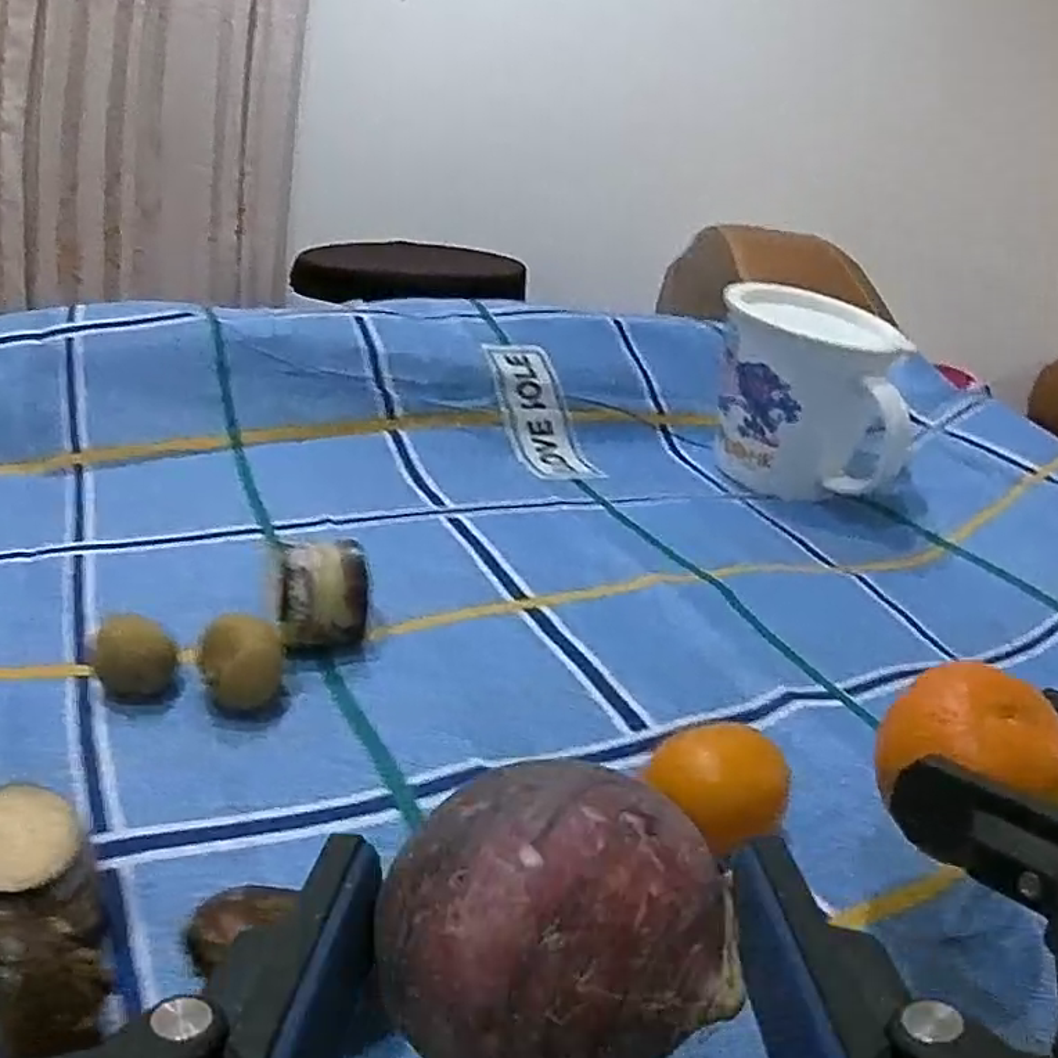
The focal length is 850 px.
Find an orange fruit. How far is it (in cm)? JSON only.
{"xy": [729, 778], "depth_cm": 19.8}
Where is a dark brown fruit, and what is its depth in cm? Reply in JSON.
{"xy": [558, 916], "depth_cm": 9.8}
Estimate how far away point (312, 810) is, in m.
0.204
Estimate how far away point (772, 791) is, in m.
0.202
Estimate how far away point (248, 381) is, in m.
0.383
